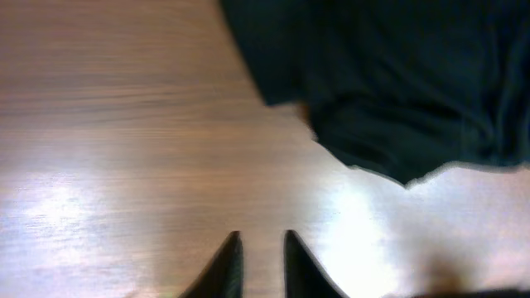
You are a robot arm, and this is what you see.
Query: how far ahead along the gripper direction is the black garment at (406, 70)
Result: 0.18 m
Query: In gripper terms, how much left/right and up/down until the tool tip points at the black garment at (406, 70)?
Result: Right by 0.13 m / up by 0.03 m
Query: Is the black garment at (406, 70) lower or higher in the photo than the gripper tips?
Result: Higher
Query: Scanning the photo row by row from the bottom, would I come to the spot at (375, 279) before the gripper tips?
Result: Yes
